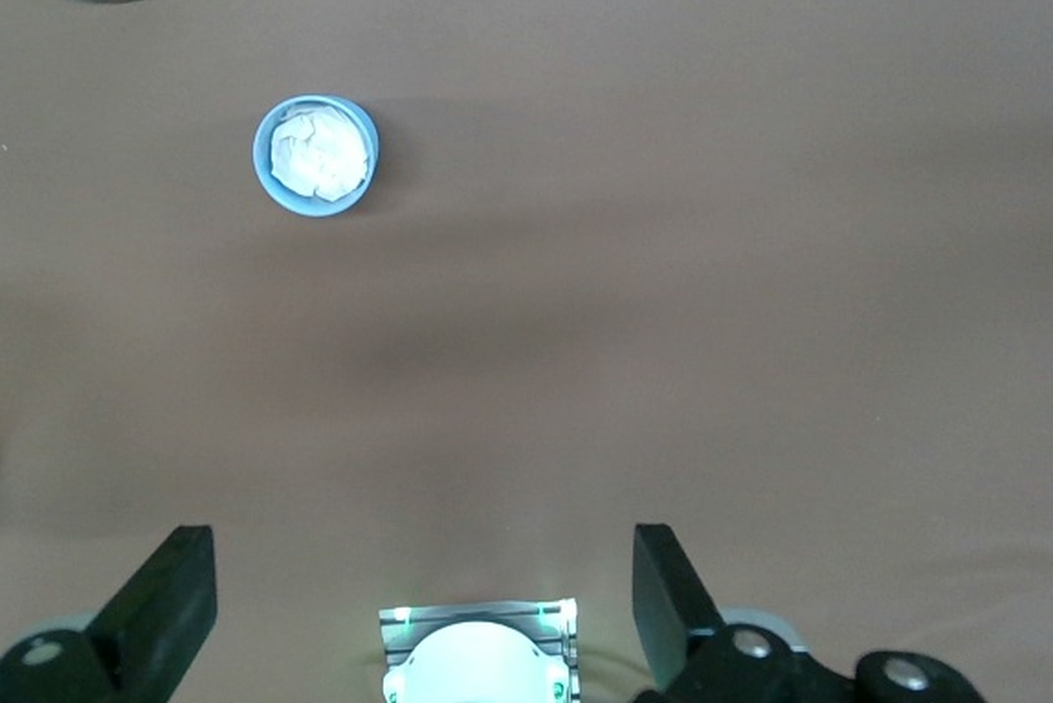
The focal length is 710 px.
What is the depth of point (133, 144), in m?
0.560
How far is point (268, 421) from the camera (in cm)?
63.6
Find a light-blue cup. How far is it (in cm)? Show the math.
Location: (296, 202)
Endpoints: (316, 96), (316, 215)
Span in the image = 215 - 96 = 119 px
Real span ~ 7.9 cm
Depth = focal length * real span / span in the image = 710 * 7.9 / 119 = 47.1 cm
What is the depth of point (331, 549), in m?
0.680
